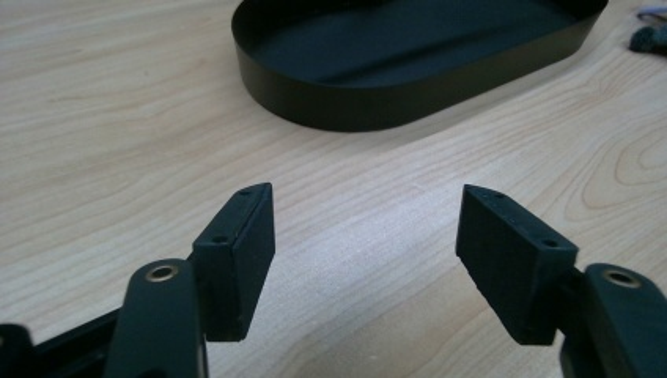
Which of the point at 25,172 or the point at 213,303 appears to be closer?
the point at 213,303

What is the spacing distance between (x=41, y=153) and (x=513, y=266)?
0.23 metres

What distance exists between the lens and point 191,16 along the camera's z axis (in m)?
0.29

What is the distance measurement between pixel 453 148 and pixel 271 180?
10.2 centimetres

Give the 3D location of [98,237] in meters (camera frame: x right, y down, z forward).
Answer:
(-0.105, 0.021, 0.151)

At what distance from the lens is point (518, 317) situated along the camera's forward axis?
74 millimetres

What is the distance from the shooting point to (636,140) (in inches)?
7.76

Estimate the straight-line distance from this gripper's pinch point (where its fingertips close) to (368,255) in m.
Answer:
0.04

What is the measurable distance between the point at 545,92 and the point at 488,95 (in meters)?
0.04

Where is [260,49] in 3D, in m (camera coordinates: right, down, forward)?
(-0.053, -0.101, 0.246)

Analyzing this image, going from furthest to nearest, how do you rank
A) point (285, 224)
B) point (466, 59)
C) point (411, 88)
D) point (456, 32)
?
point (456, 32), point (466, 59), point (411, 88), point (285, 224)

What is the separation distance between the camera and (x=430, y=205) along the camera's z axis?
6.52 inches

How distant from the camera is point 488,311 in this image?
0.13 meters

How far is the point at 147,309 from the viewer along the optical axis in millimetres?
57

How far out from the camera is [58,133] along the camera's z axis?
19.3 centimetres

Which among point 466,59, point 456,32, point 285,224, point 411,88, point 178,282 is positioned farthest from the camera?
point 456,32

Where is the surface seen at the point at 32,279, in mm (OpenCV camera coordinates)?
(-123, 37, 139)

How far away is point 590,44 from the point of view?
0.27 metres

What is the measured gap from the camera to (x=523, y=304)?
7.2 cm

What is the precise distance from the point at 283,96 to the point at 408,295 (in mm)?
121

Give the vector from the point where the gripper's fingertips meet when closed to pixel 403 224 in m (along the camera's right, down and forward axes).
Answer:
(0.023, 0.009, 0.045)

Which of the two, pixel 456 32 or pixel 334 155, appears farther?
pixel 456 32

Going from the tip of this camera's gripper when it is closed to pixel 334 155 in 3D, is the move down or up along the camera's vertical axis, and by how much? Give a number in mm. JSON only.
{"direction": "up", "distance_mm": 26}

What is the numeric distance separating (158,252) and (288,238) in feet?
0.18

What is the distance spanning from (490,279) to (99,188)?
7.00 inches

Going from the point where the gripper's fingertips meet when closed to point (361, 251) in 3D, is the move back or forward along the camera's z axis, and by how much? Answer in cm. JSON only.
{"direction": "forward", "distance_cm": 3.6}

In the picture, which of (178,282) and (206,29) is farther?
(206,29)
